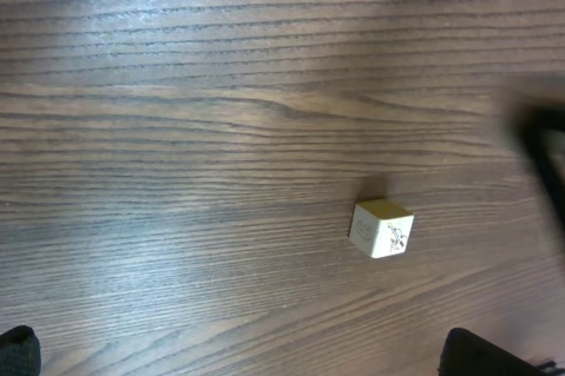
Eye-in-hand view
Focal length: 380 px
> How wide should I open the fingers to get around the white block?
The span of the white block from edge to edge is 4.0 centimeters.
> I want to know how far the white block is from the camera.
The white block sits 25.5 centimeters from the camera.
